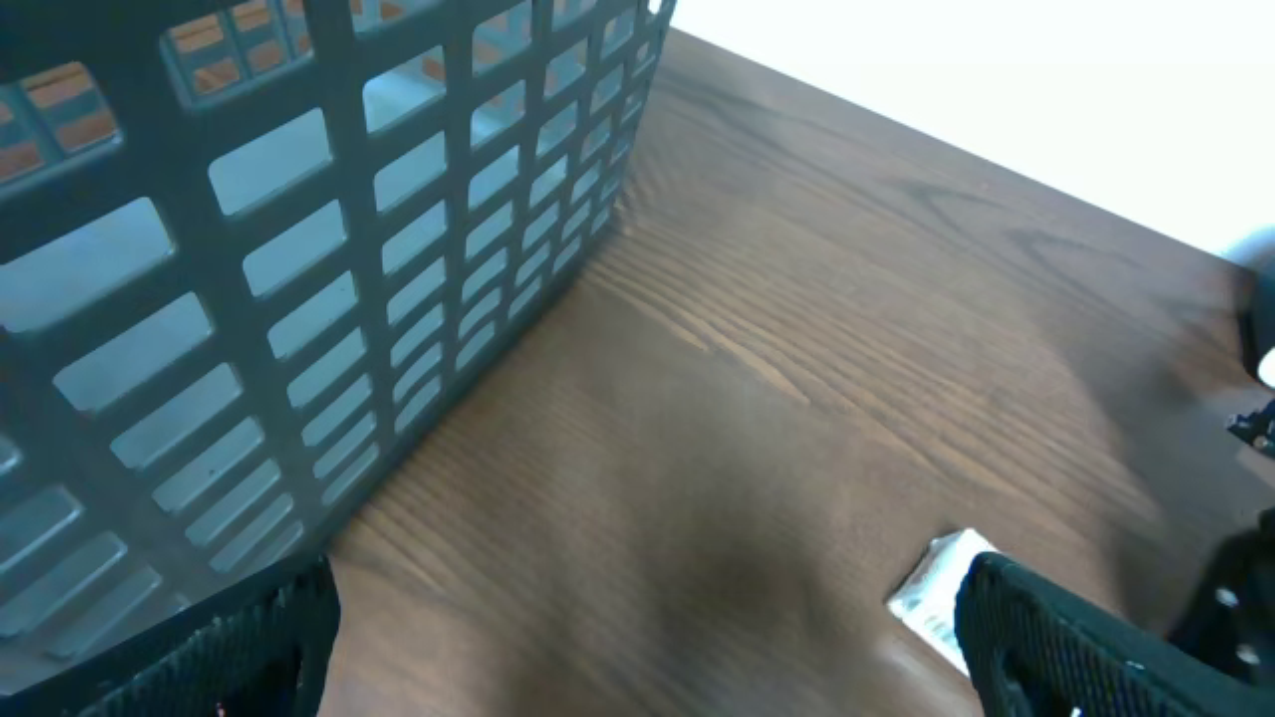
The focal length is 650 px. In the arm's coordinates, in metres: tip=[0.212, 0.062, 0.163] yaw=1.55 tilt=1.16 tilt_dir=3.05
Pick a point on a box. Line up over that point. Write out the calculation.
Box: at (933, 594)
Spot straight below the gripper: below the picture
Offset right in the picture ≈ 0.164 m
Offset up in the picture ≈ 0.070 m
Picture right, in the arm's axes = (cos(yaw), sin(yaw)) = (cos(1.55), sin(1.55)) = (0.021, 1.000)
Picture up, in the arm's axes = (-sin(yaw), cos(yaw)) = (-1.000, 0.021)
Move = offset right × picture right + offset up × picture up = 0.164 × (0.021, 1.000) + 0.070 × (-1.000, 0.021) = (-0.067, 0.165) m
Target = tip + move = (0.212, 0.062) + (-0.067, 0.165) = (0.145, 0.227) m
Distance to move = √((-0.067)² + 0.165²) = 0.178 m
Lined up already (within 0.02 m)? 0.178 ≥ 0.02, so no
